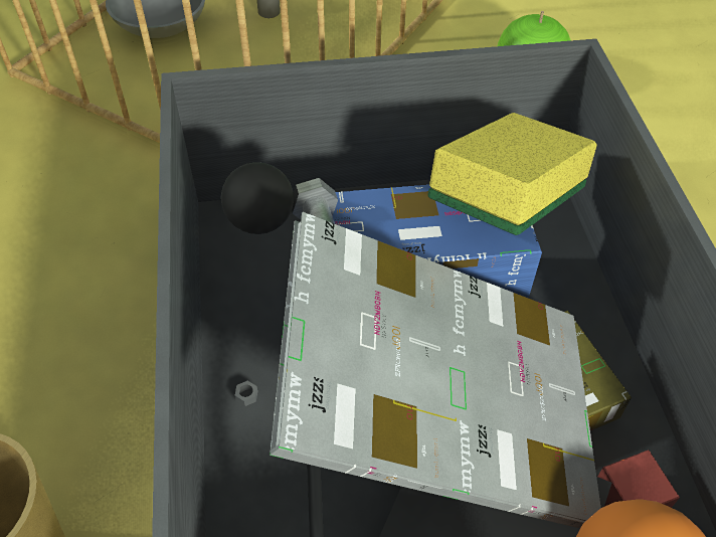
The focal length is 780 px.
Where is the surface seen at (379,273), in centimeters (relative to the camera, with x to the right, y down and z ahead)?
(1.1, 0.2, 40.9)

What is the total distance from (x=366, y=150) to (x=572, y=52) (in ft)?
0.533

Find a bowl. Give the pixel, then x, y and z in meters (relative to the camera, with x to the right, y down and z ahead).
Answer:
(155, 4), at (-0.198, -0.259, 0.766)

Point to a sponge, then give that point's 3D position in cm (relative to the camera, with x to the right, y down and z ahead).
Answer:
[511,171], at (8.6, -5.4, 43.6)

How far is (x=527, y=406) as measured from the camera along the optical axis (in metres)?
0.418

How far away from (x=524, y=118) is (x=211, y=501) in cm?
30.8

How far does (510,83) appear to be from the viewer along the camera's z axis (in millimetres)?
556

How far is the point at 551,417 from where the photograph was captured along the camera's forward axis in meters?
0.423

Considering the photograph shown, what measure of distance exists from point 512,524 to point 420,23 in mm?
503

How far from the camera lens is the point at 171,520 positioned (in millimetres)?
336

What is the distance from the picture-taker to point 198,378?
0.485 m

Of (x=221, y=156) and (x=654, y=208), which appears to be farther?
(x=221, y=156)

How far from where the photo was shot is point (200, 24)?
755 millimetres

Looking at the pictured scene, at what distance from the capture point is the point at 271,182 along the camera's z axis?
449mm

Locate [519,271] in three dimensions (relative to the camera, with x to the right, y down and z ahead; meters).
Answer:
(0.099, 0.002, 0.480)

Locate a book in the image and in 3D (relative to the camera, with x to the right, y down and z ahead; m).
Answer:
(430, 380), at (0.037, 0.056, 0.391)

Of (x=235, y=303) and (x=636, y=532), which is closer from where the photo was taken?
(x=636, y=532)

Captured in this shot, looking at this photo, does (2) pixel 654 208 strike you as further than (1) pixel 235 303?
No

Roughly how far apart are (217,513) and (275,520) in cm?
3.3

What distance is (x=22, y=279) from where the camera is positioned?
0.559 metres
